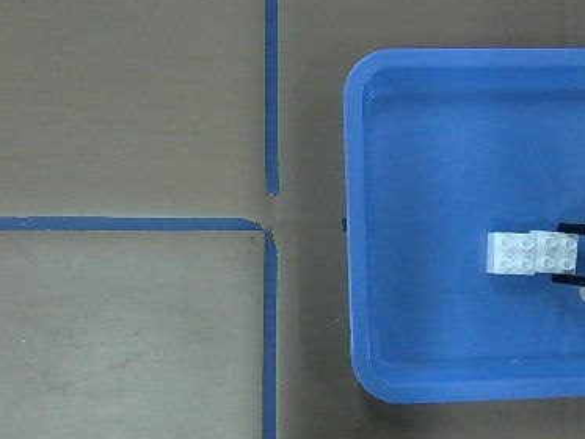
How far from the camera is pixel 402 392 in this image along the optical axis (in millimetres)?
533

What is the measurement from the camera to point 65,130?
0.56m

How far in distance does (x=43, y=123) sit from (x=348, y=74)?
239 mm

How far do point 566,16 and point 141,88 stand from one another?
1.135ft

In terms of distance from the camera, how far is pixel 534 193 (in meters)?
0.57

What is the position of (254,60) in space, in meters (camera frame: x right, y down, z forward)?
(-0.029, -0.125, 0.573)

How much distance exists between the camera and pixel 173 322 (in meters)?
0.56

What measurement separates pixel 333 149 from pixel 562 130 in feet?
0.61

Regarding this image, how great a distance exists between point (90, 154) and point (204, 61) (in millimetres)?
114

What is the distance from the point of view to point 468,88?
0.57 metres

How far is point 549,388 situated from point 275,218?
245 millimetres

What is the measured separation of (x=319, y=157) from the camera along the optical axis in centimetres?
57.1

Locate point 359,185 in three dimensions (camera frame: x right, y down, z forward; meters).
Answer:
(0.050, -0.025, 0.536)

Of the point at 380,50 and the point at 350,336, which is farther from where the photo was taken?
the point at 380,50

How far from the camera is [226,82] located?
1.874ft

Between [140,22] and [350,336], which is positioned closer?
[350,336]

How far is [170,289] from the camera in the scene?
1.844 feet

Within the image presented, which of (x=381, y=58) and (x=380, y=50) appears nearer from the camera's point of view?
(x=381, y=58)

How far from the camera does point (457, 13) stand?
580 millimetres

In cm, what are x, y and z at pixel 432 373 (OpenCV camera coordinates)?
(10.8, 11.9, 55.4)

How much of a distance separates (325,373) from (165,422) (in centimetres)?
12.8
